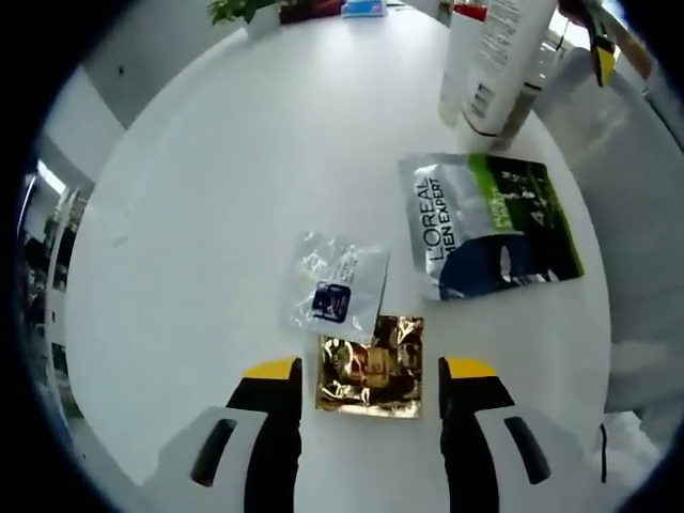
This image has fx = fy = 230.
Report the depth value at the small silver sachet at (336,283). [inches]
5.7 in.
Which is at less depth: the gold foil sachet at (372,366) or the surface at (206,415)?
The surface at (206,415).
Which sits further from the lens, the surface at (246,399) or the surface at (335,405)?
The surface at (335,405).
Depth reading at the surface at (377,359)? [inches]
5.0 in.
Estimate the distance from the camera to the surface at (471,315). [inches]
5.2 in.
